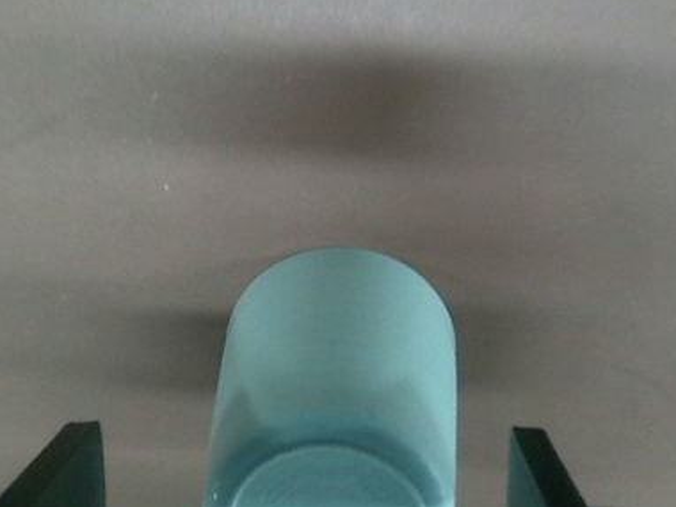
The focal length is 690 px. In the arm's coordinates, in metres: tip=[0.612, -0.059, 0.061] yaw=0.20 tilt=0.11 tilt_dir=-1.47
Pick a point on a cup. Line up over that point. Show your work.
Cup: pixel (338, 440)
Going straight down, the gripper lands at: (313, 443)
Offset right in the picture ≈ 0.007 m
Offset up in the picture ≈ 0.013 m
Picture right, in the arm's axes = (cos(yaw), sin(yaw)) = (cos(0.20), sin(0.20)) = (0.980, 0.199)
Picture up, in the arm's axes = (-sin(yaw), cos(yaw)) = (-0.199, 0.980)
Move = offset right * picture right + offset up * picture up = 0.007 * (0.980, 0.199) + 0.013 * (-0.199, 0.980) = (0.004, 0.014) m
Goal = tip + move = (0.612, -0.059) + (0.004, 0.014) = (0.616, -0.045) m
Distance to move = sqrt(0.004^2 + 0.014^2) = 0.015 m
Already lined up (within 0.02 m)? 0.015 < 0.02, so yes
